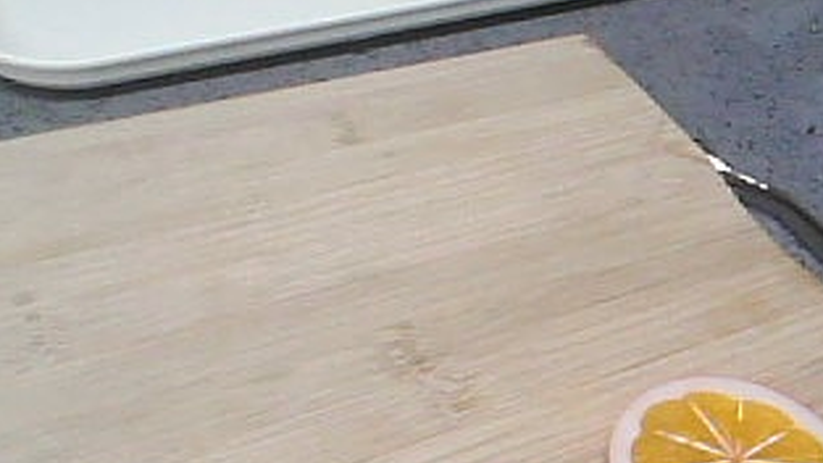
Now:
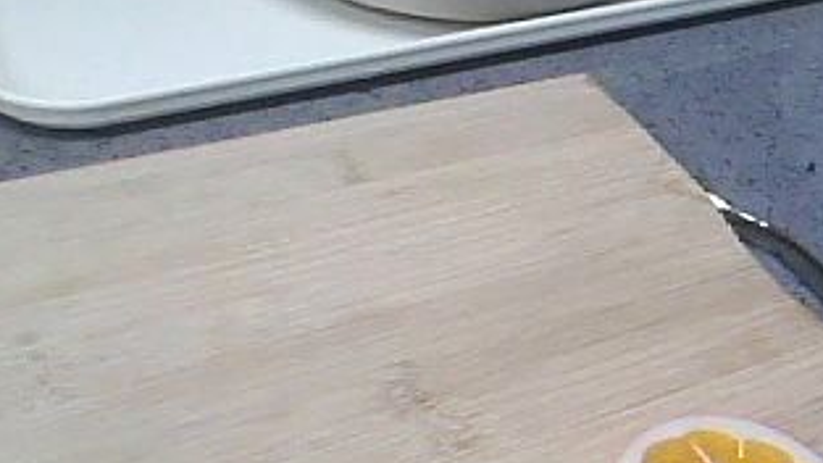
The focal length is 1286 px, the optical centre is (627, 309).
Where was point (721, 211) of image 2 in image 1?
[721, 173]
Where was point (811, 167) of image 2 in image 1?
[811, 129]
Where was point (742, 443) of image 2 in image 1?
[742, 404]
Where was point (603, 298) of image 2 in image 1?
[602, 260]
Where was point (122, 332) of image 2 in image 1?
[117, 293]
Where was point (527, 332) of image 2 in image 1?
[525, 294]
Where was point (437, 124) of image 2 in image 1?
[434, 85]
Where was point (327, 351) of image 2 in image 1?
[324, 312]
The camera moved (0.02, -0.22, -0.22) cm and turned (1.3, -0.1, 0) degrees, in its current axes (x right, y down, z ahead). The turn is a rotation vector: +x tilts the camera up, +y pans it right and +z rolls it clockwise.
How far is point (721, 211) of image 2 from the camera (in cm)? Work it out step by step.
Match in image 1: (721, 173)
Lens distortion: small
Corrected for the turn = (721, 173) rotated by (-1.3, 0.1, 0) degrees = (723, 202)
Disparity in y = 202 - 211 = -9 px, too small to triangulate
Estimated depth ~ 40.9 cm
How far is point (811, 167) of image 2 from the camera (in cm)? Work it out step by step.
Match in image 1: (811, 129)
Lens distortion: small
Corrected for the turn = (811, 129) rotated by (-1.3, 0.1, 0) degrees = (813, 159)
Disparity in y = 159 - 167 = -8 px, too small to triangulate
Estimated depth ~ 44.9 cm
